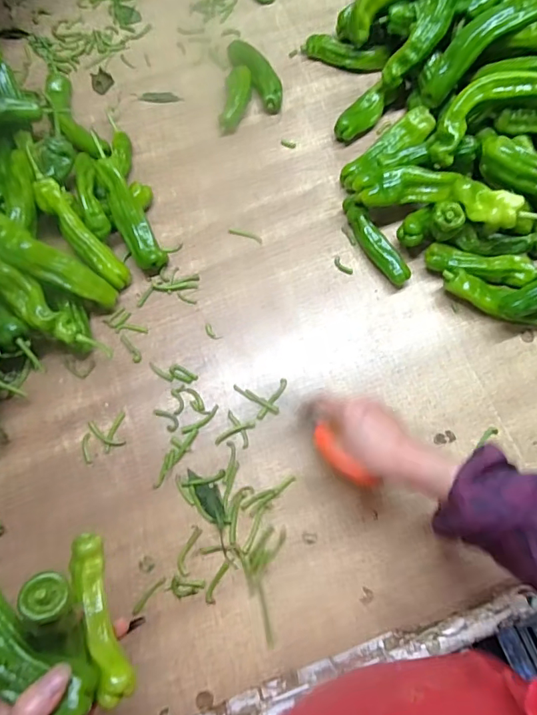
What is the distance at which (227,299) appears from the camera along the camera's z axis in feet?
2.000

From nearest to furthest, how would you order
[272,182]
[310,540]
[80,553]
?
[80,553] < [310,540] < [272,182]

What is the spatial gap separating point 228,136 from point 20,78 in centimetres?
36.1

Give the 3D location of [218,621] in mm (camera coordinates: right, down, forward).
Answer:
(-53, 285, 503)

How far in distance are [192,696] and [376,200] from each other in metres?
0.600

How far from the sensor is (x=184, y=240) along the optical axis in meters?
0.637

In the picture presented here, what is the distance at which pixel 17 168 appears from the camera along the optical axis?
0.582 metres

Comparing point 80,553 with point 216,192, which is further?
point 216,192

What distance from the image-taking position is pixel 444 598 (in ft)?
1.638

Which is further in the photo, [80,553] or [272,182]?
[272,182]

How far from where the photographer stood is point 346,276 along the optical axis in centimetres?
61.0

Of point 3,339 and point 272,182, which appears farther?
point 272,182

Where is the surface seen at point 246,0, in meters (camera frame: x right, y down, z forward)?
(-0.037, -0.600, 0.763)

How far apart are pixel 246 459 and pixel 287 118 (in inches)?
20.06

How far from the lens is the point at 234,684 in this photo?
48.5 cm

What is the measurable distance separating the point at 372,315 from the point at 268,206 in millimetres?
214

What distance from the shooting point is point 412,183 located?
579 mm

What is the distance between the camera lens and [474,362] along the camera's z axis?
0.572m

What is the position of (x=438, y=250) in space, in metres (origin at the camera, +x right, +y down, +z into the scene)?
(0.220, -0.139, 0.586)

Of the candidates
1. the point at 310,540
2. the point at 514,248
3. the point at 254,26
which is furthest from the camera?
the point at 254,26

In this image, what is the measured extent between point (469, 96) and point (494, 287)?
23.5cm

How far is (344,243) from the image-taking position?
0.624 m
